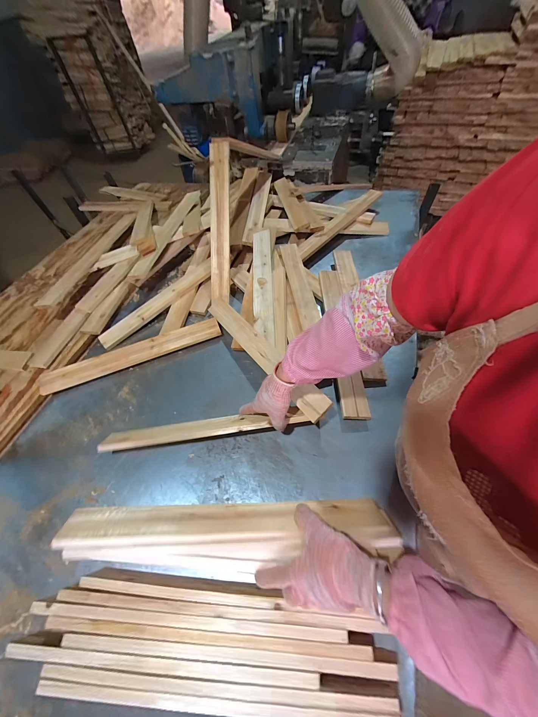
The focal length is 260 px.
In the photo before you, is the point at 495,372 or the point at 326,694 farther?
the point at 326,694

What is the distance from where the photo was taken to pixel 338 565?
347 mm

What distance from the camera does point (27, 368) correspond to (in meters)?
0.718

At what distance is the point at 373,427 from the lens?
1.956ft

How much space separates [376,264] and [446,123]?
1134 mm

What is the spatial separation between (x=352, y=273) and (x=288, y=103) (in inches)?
46.63

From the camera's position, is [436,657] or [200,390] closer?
[436,657]

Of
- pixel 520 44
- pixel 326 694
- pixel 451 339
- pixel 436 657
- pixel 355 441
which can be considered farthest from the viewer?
pixel 520 44

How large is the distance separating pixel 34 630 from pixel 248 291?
0.817 meters

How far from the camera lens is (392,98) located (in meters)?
1.307

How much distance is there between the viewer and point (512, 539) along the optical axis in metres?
0.182

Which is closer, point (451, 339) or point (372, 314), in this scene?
point (451, 339)

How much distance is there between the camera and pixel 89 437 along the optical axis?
618 millimetres

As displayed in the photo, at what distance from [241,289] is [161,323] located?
0.276 metres

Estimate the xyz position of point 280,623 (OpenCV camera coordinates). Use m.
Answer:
(0.017, 0.397, 0.391)

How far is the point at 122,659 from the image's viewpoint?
14.86 inches

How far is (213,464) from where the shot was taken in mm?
580

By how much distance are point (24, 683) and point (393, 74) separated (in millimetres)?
2142

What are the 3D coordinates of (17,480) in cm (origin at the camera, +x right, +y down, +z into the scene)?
(-54.5, 26.4, 56.5)

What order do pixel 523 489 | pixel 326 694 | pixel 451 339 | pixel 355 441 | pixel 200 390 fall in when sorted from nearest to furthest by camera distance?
pixel 523 489 < pixel 451 339 < pixel 326 694 < pixel 355 441 < pixel 200 390

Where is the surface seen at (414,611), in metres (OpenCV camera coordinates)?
(0.160, 0.279, 0.287)

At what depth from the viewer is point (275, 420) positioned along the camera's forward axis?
526mm

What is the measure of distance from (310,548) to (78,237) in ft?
4.597
